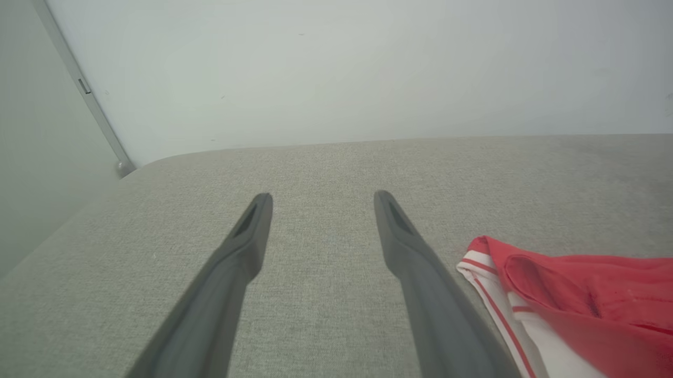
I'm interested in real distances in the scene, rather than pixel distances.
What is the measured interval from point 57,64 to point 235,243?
2.714 ft

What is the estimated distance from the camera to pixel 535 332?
0.150 metres

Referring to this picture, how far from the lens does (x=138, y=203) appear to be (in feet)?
1.099

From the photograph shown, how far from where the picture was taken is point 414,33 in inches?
20.94

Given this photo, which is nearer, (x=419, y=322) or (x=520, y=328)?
(x=419, y=322)

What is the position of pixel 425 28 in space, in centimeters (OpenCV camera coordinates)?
(18.1, -31.4, 52.5)

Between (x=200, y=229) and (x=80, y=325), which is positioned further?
(x=200, y=229)

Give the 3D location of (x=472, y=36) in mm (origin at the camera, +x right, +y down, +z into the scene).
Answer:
(280, -299, 527)

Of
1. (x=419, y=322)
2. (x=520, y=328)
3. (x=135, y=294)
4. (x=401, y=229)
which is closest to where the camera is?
(x=419, y=322)

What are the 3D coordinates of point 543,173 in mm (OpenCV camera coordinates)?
(258, -8, 317)

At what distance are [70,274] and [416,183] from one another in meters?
0.383

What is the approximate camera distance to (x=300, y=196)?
0.313 m

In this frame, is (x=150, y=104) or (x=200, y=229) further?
(x=150, y=104)

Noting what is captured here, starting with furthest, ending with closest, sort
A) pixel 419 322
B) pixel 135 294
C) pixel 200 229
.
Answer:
pixel 200 229
pixel 135 294
pixel 419 322

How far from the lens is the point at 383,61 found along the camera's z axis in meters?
0.565

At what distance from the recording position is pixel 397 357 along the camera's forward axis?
166 millimetres

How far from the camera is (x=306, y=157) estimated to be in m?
0.411

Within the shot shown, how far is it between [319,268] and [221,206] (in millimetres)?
157

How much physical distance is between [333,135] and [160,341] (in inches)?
24.88

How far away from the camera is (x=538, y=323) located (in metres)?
0.151

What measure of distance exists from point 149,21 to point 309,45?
0.359 metres

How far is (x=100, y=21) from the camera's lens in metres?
0.544

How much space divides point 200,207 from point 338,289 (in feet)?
0.673
